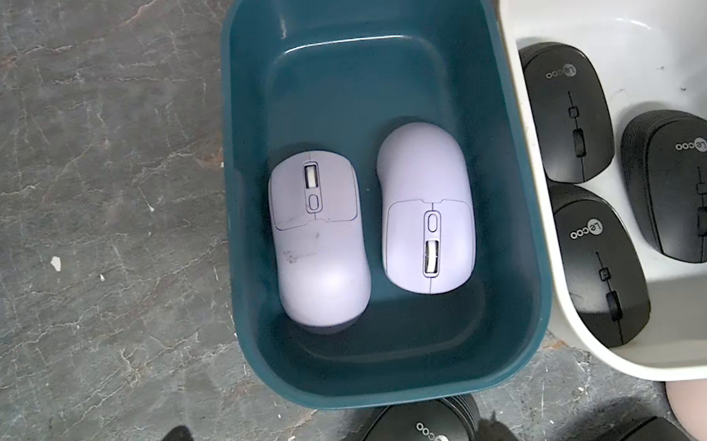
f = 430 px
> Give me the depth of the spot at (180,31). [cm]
32.5cm
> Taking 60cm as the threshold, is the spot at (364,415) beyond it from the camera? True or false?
false
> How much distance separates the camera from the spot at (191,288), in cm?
28.3cm
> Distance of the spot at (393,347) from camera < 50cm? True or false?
true
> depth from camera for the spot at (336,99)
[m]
0.311m
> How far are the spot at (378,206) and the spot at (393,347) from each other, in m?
0.088m
